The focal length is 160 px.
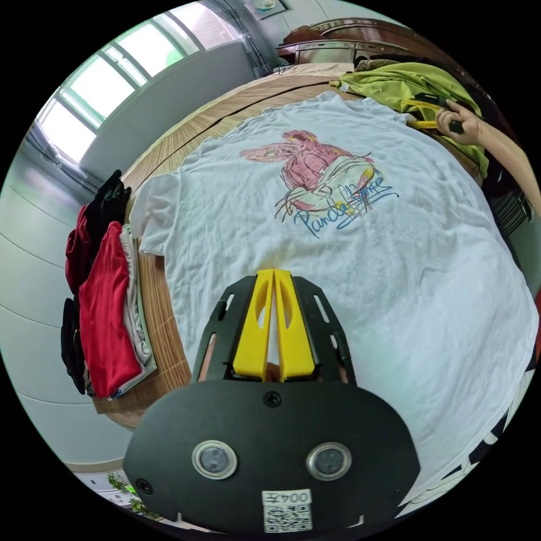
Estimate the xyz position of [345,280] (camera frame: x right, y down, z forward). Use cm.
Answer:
(9.0, 0.6, 18.4)

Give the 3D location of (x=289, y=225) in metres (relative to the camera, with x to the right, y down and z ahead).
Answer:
(0.025, -0.074, 0.229)

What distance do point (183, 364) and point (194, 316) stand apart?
3.36 inches

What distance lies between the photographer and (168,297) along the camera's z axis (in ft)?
0.871

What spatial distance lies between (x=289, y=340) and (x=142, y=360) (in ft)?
1.079

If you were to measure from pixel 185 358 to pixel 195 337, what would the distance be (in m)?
0.045

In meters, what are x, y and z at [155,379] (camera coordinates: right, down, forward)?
(-0.235, 0.208, 0.225)

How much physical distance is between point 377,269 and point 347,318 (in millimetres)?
73

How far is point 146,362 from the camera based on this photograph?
8.86 inches

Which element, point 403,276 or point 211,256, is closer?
point 403,276

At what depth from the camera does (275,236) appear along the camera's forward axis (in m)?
0.231

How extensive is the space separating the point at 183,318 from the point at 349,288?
10.20 inches

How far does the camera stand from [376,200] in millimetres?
192

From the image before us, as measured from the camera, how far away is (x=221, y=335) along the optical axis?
7.3 centimetres

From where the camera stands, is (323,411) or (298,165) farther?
(298,165)

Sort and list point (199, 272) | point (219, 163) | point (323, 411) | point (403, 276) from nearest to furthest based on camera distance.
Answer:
point (323, 411)
point (403, 276)
point (199, 272)
point (219, 163)

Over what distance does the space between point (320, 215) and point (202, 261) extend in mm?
208

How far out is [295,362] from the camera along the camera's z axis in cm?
6.4

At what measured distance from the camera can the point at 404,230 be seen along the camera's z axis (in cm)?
16.9

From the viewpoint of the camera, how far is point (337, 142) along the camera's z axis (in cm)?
24.9

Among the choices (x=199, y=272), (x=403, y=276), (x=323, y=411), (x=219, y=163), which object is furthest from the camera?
(x=219, y=163)

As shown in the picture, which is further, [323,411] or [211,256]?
[211,256]

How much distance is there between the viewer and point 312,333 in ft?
0.248
